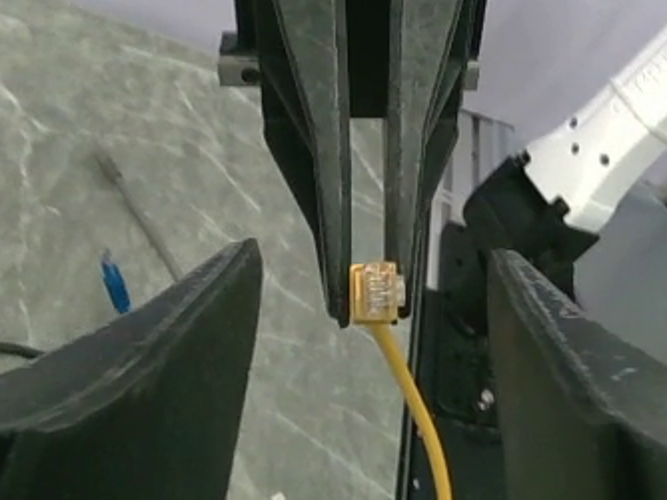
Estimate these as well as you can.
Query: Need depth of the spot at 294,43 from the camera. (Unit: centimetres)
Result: The camera sees the spot at 294,43 at a depth of 17.7 cm.
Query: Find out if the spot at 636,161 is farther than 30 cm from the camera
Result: yes
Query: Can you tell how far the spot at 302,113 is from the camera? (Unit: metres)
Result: From where the picture was taken, the spot at 302,113 is about 0.193 m away.
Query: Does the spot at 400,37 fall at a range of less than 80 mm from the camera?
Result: no
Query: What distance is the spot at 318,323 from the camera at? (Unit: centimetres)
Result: From the viewpoint of this photo, the spot at 318,323 is 58.7 cm away.
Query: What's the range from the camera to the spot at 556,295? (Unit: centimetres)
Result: Looking through the camera, the spot at 556,295 is about 11.7 cm away.
